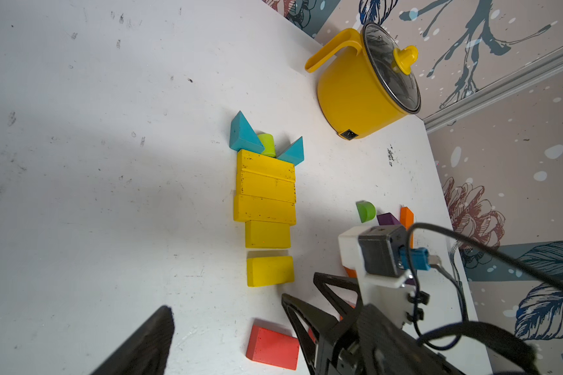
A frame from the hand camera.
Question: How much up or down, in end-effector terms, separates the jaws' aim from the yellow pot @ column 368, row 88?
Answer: Up 2.6 in.

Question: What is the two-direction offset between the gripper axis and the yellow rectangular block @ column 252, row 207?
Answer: Left 0.6 in, down 2.2 in.

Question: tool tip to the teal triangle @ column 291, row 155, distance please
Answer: Approx. 9.8 in.

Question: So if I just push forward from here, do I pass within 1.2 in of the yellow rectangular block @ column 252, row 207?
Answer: Nope.

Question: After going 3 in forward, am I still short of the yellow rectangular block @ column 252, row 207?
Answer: Yep.

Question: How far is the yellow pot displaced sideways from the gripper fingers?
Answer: Right 6.7 in.

